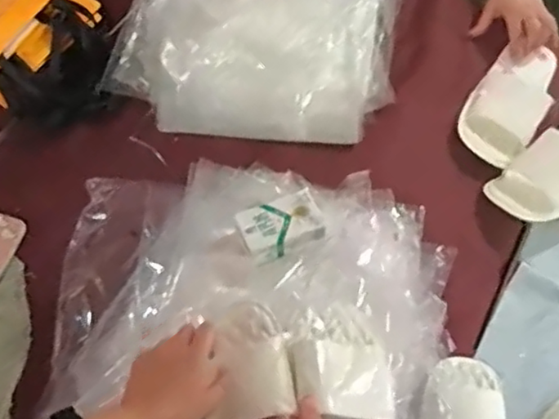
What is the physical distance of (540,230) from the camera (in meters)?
0.87

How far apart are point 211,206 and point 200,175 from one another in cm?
4.6

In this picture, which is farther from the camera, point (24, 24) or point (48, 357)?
point (24, 24)

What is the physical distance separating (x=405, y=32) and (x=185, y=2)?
0.36 m

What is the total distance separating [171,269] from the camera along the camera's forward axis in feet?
2.59

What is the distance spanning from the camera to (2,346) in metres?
0.72

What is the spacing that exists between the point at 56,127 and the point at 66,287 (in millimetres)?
239

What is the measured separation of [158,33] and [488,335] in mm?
647

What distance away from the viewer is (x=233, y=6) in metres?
0.96

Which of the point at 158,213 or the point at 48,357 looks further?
the point at 158,213

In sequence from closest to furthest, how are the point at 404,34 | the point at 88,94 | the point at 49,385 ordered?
the point at 49,385 < the point at 88,94 < the point at 404,34

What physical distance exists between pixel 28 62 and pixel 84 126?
113 mm

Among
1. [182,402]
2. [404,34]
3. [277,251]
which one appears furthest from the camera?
[404,34]

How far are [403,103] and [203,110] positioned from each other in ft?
1.00

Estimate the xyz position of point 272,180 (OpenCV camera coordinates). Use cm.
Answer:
(-1.0, -4.1, 84.7)

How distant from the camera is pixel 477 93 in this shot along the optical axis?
949 mm

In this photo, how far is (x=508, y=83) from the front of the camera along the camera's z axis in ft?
3.16

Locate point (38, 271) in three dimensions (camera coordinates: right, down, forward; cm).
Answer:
(-30.9, 7.9, 77.9)

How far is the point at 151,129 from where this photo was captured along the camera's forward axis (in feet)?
2.91

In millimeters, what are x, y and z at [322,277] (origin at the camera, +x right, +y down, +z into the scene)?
(51, 81, 730)

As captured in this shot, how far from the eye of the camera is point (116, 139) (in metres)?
0.88

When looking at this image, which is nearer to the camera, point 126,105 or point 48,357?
point 48,357

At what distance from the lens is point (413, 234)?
31.25 inches
